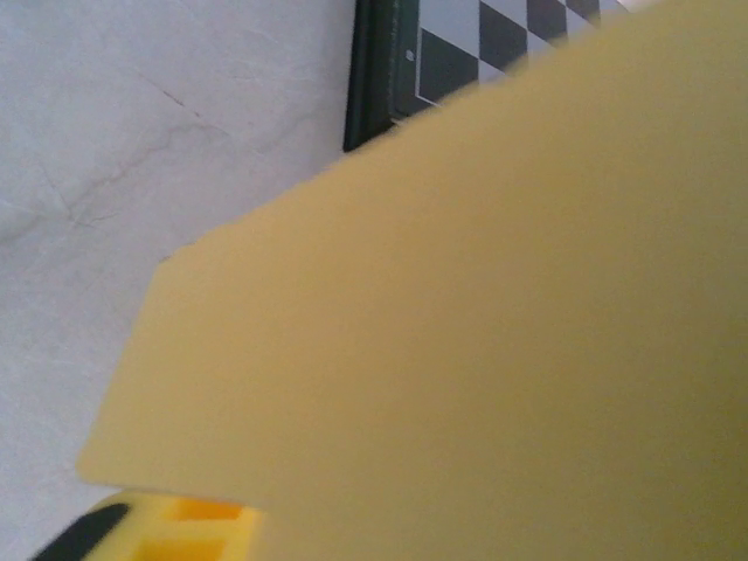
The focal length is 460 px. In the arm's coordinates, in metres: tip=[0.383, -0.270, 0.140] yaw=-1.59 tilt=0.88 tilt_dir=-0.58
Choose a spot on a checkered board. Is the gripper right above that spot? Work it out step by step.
Checkered board: at (456, 43)
Going straight down, the gripper lands at: (216, 429)
Offset right in the image ≈ 0.096 m
Offset up in the image ≈ 0.194 m
Image right, in the arm's axes = (cos(yaw), sin(yaw)) = (cos(-1.59), sin(-1.59)) = (-0.019, -1.000)
Image up, in the arm's axes = (-sin(yaw), cos(yaw)) = (1.000, -0.019)
Move = offset right × image right + offset up × image up = 0.096 × (-0.019, -1.000) + 0.194 × (1.000, -0.019) = (0.192, -0.100) m
New position = tip + move = (0.383, -0.270) + (0.192, -0.100) = (0.575, -0.370) m
Distance to move = √(0.192² + (-0.100)²) = 0.216 m
Lined up (within 0.02 m)? 0.216 ≥ 0.02, so no
